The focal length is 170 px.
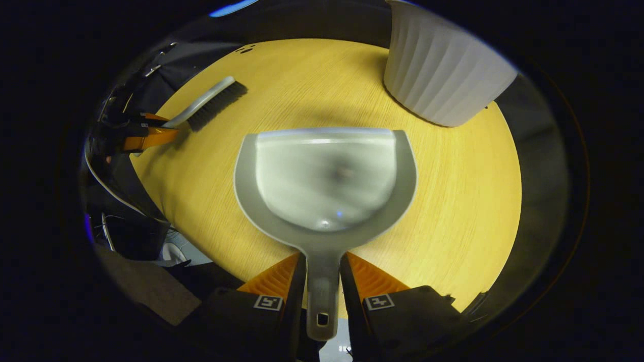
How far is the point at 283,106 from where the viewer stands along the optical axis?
0.789ft

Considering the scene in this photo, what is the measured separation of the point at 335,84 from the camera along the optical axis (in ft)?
0.826

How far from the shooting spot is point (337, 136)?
0.177 meters

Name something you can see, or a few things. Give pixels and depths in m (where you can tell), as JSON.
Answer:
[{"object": "table", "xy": [463, 202]}, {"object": "dustpan", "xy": [326, 176], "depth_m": 0.178}, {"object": "broom", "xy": [211, 102], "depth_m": 0.223}]

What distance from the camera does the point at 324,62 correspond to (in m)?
0.284

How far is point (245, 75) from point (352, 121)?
322mm

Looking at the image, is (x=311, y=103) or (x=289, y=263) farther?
(x=311, y=103)

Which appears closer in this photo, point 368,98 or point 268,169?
point 268,169

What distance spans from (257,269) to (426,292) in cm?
18.5

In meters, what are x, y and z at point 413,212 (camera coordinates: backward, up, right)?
(-0.178, -0.043, 0.115)

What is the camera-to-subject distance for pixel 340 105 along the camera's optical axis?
234 millimetres

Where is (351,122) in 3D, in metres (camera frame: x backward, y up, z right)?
(-0.222, 0.096, 0.043)

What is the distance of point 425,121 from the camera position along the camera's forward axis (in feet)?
0.718

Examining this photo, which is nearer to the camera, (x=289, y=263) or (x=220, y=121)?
(x=289, y=263)

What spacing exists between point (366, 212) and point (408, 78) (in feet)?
0.715

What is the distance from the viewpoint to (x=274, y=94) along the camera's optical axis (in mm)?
253

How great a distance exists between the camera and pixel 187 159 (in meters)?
0.224

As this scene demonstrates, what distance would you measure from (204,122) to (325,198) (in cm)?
28.9
